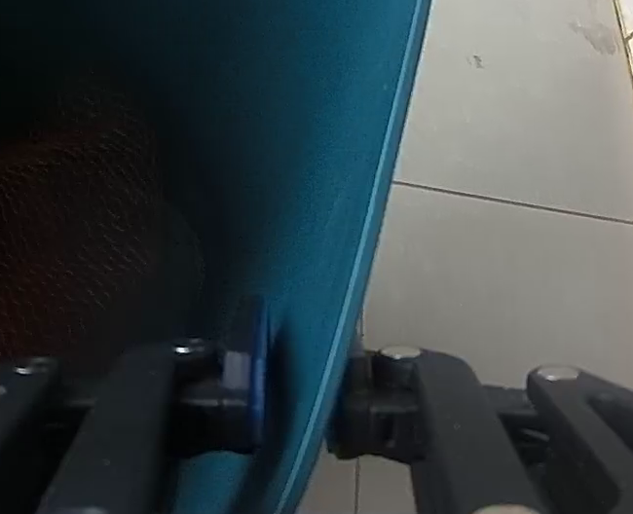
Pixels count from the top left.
range to the spot at (472, 416): 8.2 centimeters
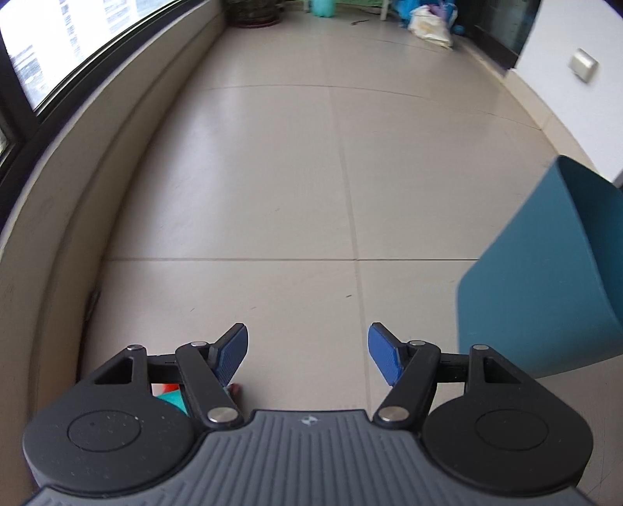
range to the spot at (297, 354): 39.4 centimeters
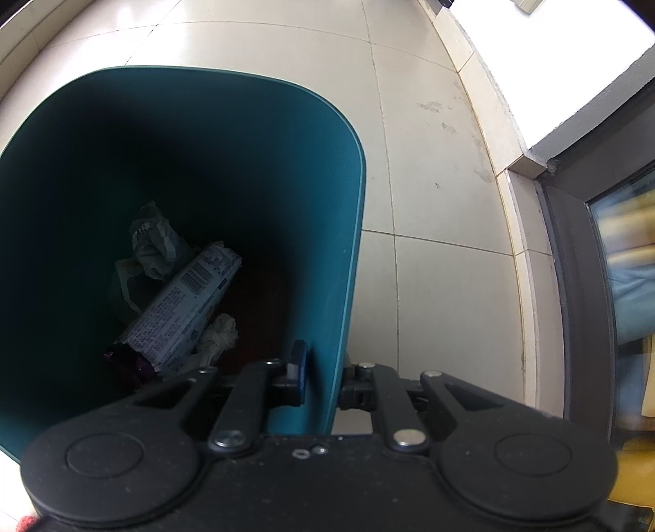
range to the spot at (380, 42): 62.5 centimeters
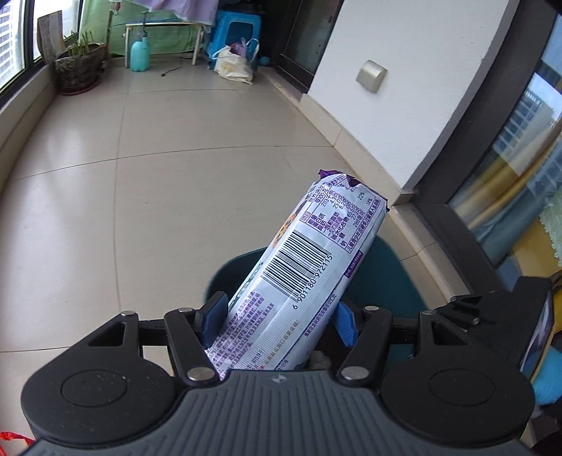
range to the spot at (443, 228): 76.4 centimeters
